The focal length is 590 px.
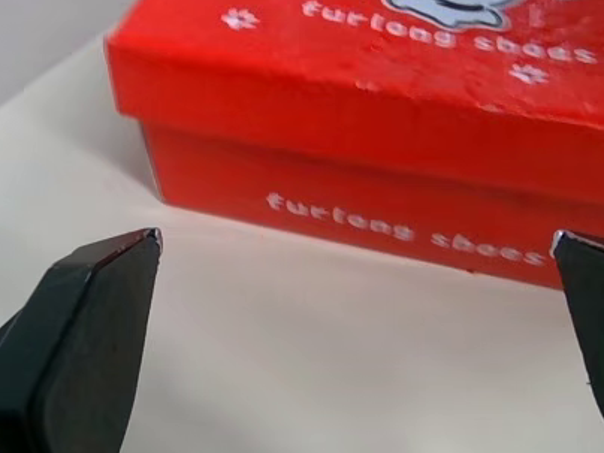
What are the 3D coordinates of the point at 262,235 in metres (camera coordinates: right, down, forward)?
(-0.016, 0.003, 0.236)

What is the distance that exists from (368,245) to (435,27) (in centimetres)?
8.3

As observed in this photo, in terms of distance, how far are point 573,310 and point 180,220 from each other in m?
0.172

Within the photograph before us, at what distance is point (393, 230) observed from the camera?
0.217 meters

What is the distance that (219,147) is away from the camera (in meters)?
0.208

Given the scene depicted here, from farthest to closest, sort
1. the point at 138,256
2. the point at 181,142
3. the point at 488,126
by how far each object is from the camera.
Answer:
1. the point at 181,142
2. the point at 488,126
3. the point at 138,256

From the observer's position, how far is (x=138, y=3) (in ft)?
0.645

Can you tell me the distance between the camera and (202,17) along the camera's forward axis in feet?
0.630

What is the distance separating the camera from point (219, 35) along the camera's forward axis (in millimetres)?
186

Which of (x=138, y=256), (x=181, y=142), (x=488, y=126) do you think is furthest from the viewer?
(x=181, y=142)

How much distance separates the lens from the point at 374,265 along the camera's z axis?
226 millimetres

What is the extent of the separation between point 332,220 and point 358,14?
0.242 feet

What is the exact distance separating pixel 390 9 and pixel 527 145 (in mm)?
66

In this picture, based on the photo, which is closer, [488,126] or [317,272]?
[488,126]

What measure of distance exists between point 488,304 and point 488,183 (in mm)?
54

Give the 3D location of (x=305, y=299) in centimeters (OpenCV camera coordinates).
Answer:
(0.1, 2.7, 21.7)

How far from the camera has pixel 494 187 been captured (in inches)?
7.43

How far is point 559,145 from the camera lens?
168 millimetres

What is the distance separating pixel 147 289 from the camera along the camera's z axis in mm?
97

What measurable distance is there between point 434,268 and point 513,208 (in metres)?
0.044

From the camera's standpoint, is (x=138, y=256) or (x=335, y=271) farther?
(x=335, y=271)

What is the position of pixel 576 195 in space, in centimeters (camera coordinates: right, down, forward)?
(8.4, -1.0, 17.9)
